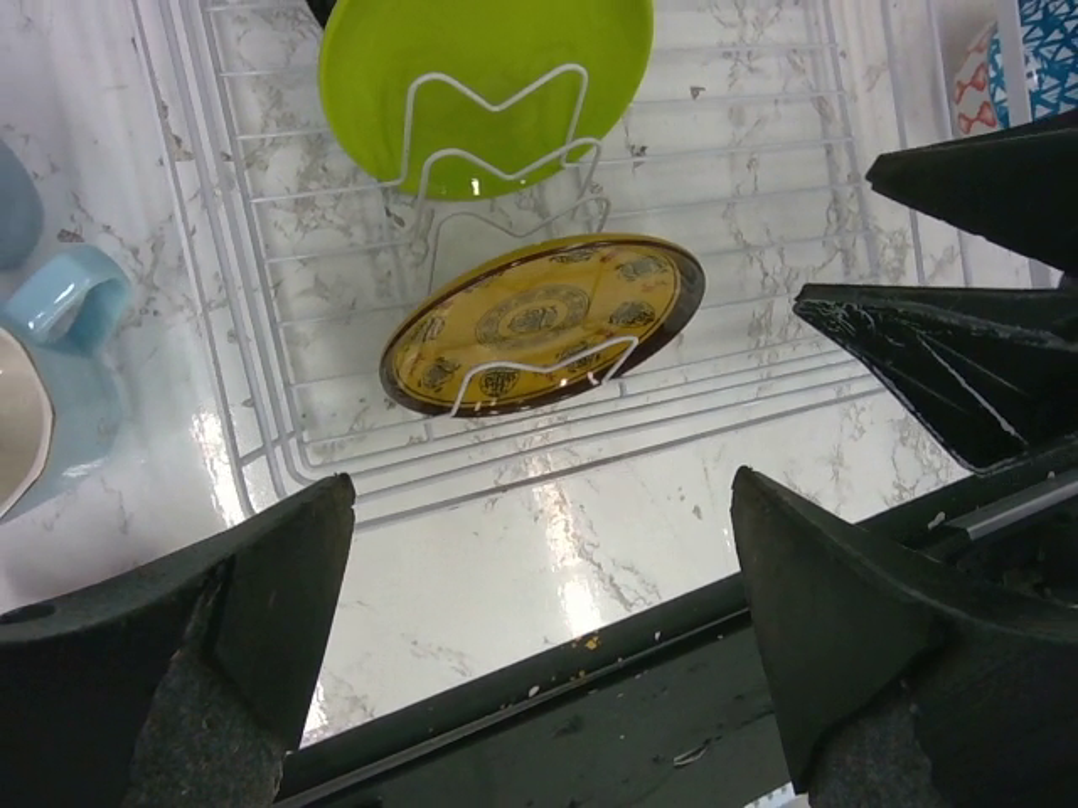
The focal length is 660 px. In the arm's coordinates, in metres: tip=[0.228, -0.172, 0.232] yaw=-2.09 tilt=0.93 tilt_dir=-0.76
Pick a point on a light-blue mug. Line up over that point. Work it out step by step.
Light-blue mug: at (61, 413)
Spot straight below the gripper: (423, 447)
Offset right in the picture ≈ -0.134 m
Offset up in the picture ≈ 0.019 m
Picture right, in the arm's axes = (cos(yaw), sin(yaw)) = (cos(-2.09), sin(-2.09)) = (-0.496, -0.868)
Picture up, in the arm's axes = (-sin(yaw), cos(yaw)) = (0.868, -0.496)
Move = offset right * picture right + offset up * picture up = -0.134 * (-0.496, -0.868) + 0.019 * (0.868, -0.496) = (0.083, 0.107) m
Goal = tip + move = (0.228, -0.172) + (0.083, 0.107) = (0.311, -0.065) m
Length of the move = sqrt(0.083^2 + 0.107^2) = 0.135 m
Lined up before moving (within 0.02 m)? 0.135 >= 0.02, so no
